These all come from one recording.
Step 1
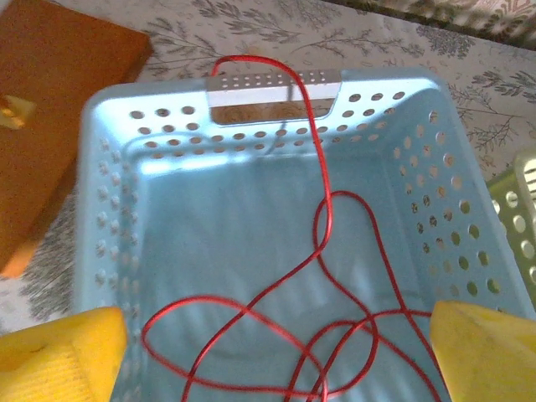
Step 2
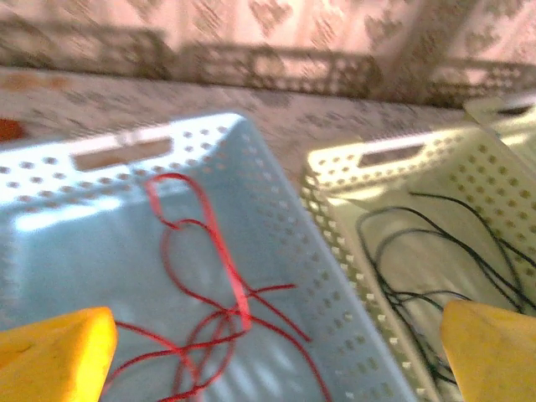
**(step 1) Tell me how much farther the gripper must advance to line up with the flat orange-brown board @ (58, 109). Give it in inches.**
Around 7.1 inches

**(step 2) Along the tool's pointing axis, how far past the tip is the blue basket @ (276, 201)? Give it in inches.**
Around 6.5 inches

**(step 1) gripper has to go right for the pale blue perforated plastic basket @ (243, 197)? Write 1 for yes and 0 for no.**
0

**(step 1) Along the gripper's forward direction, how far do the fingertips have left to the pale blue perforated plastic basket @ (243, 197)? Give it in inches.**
Around 6.1 inches

